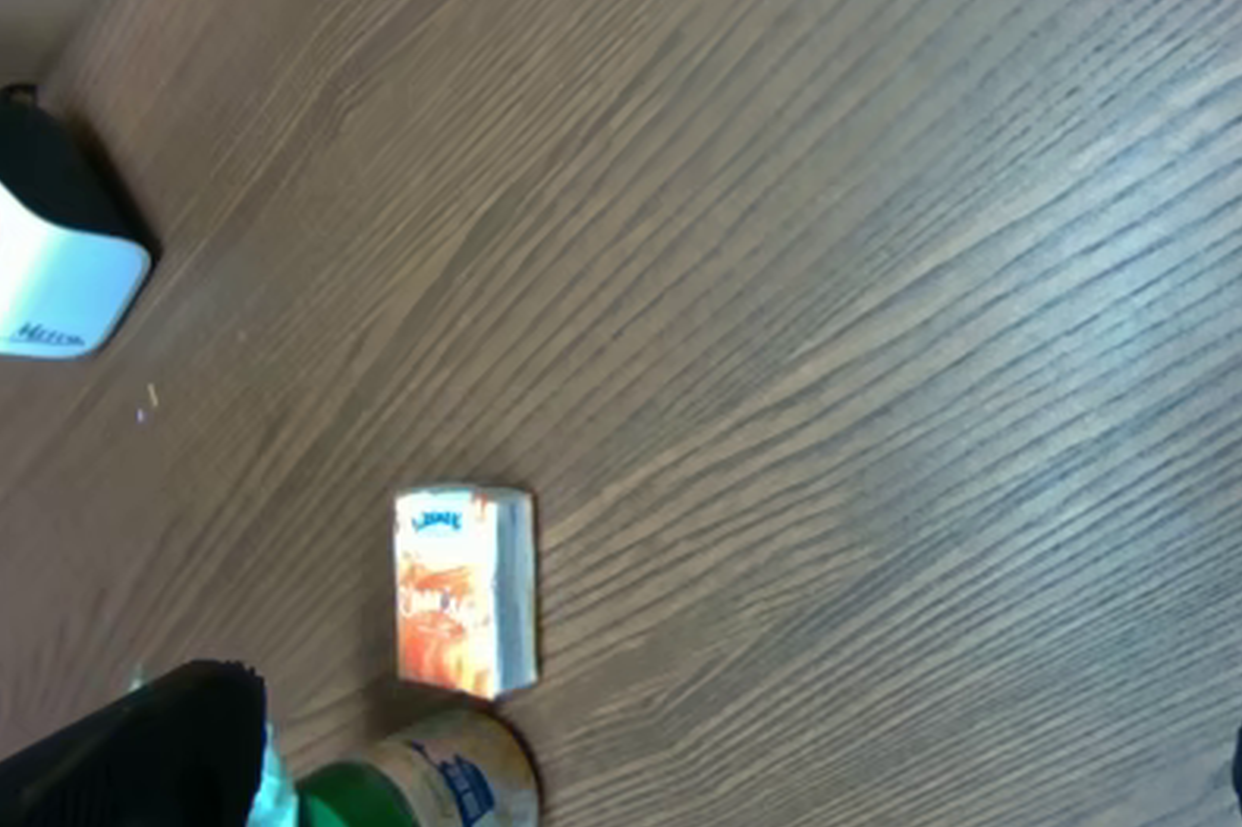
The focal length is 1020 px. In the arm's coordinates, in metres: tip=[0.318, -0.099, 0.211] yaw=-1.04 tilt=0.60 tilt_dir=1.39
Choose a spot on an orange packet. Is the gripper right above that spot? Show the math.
Orange packet: pixel (460, 523)
Spot straight below the gripper: (1118, 433)
Offset right in the image ≈ -0.230 m
Offset up in the image ≈ -0.047 m
Image right, in the arm's axes = (cos(yaw), sin(yaw)) = (cos(-1.04), sin(-1.04)) = (0.506, -0.862)
Image up, in the arm's axes = (-sin(yaw), cos(yaw)) = (0.862, 0.506)
Move = offset right * image right + offset up * image up = -0.230 * (0.506, -0.862) + (-0.047) * (0.862, 0.506) = (-0.157, 0.174) m
New position = tip + move = (0.318, -0.099) + (-0.157, 0.174) = (0.161, 0.075) m
Length of the move = sqrt((-0.157)^2 + 0.174^2) = 0.234 m
Lined up (within 0.02 m)? 0.234 >= 0.02, so no
